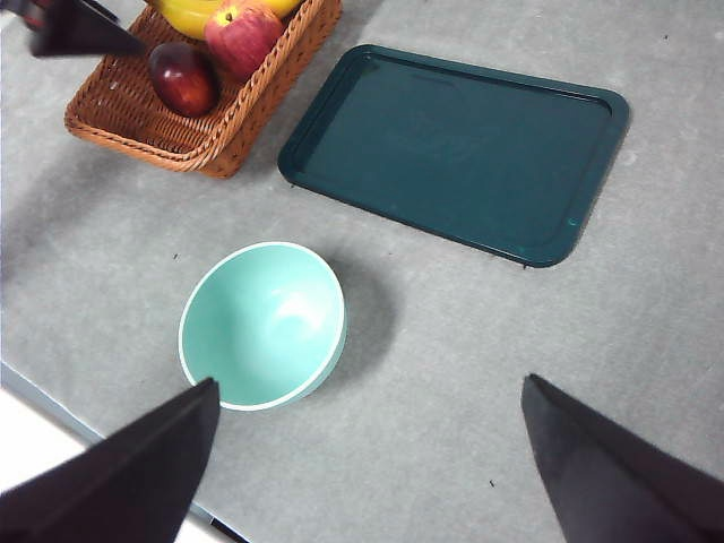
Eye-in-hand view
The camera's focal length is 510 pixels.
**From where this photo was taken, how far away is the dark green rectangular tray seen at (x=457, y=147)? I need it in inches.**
16.8 inches

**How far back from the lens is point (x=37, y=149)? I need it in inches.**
22.6 inches

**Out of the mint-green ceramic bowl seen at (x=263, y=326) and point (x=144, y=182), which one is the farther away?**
point (x=144, y=182)

